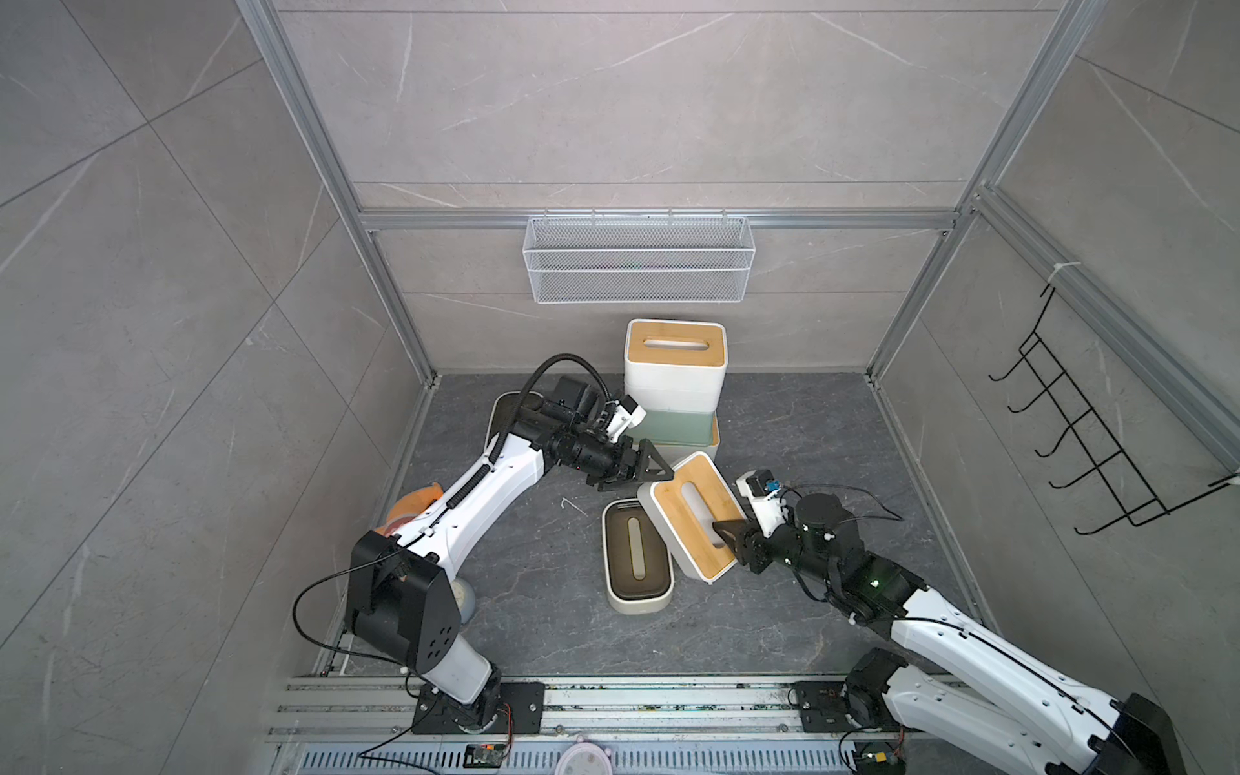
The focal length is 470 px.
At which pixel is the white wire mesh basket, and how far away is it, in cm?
(589, 271), 100.8 cm
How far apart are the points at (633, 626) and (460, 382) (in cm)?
74.9
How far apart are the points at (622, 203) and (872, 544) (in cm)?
83.7
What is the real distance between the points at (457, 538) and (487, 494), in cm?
5.7
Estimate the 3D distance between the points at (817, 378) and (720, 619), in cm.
68.0
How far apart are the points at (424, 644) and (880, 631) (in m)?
0.508
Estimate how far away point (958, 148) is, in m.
0.856
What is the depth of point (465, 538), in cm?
47.3
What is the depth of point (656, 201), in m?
0.921
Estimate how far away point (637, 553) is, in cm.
85.6
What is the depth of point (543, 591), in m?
0.875
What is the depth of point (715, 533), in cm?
76.4
